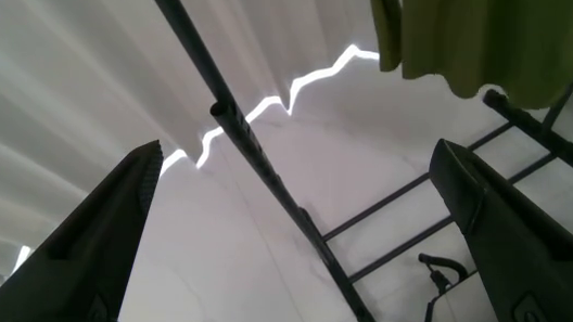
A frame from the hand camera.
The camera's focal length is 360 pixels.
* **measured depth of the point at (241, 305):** 105 cm
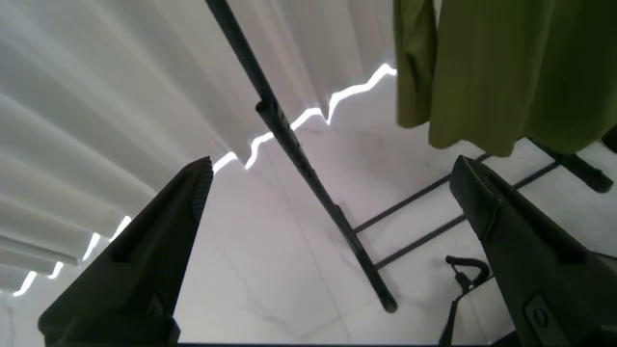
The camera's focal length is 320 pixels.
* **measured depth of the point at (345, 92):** 141 cm
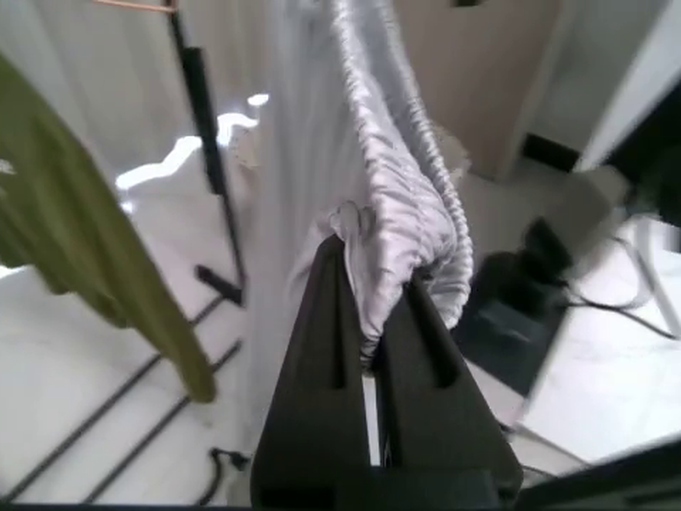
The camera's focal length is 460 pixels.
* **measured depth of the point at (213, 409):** 110 cm
